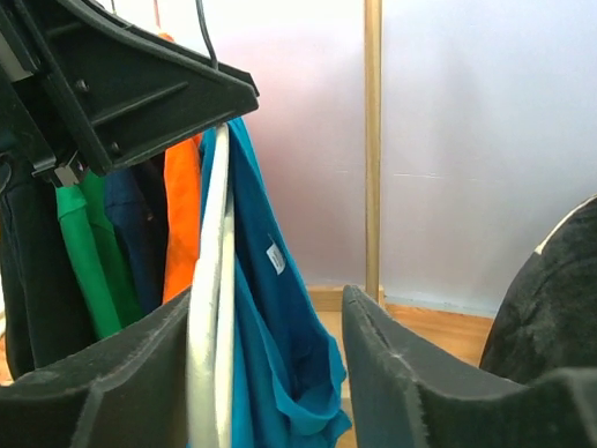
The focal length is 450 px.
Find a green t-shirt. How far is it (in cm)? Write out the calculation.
Location: (101, 266)
Edges: (72, 263), (119, 248)
Span in the image = sqrt((119 - 72)^2 + (263 - 248)^2) = 49 px
True span ≈ 4.3 cm
Depth = focal length * true span / span in the image = 450 * 4.3 / 49 = 39.5 cm
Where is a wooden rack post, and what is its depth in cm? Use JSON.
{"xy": [374, 206], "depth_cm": 54.8}
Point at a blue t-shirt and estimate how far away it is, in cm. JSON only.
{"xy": [290, 419], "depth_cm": 38.4}
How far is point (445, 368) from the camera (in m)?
0.079
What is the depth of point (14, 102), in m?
0.176
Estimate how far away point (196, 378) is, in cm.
10.9
